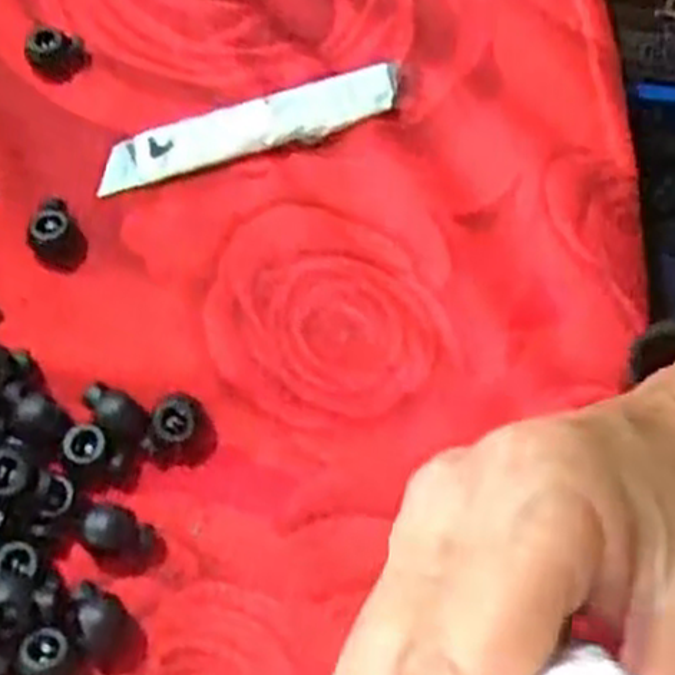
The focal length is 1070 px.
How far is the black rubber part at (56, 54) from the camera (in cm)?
36.8
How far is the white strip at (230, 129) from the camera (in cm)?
35.1
